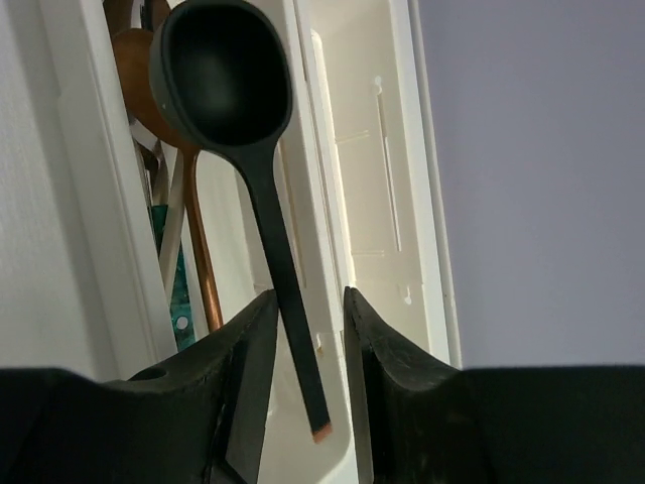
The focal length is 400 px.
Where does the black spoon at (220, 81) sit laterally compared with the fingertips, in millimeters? left by 27
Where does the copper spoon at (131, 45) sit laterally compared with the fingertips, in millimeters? left by 65
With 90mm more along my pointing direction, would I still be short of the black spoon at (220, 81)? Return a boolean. false
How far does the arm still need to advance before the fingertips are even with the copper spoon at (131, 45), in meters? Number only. 0.068
